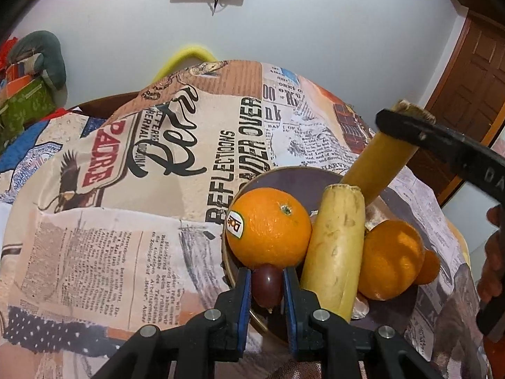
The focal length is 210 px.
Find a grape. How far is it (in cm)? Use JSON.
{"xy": [267, 286], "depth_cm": 11.5}
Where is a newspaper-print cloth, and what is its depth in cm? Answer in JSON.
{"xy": [112, 238], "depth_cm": 13.0}
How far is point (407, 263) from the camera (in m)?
0.13
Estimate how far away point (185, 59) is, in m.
0.91
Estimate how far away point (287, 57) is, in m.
1.09
